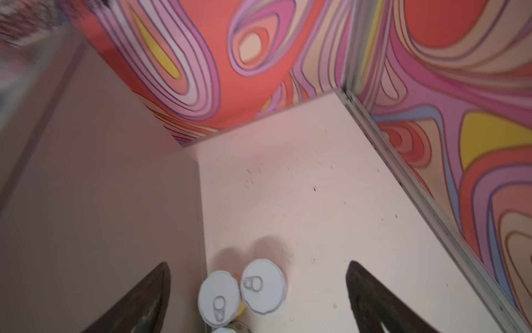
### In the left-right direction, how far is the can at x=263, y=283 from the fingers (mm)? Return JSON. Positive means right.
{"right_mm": 17}

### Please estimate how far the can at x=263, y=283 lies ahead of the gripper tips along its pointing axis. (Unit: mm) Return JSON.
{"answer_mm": 133}

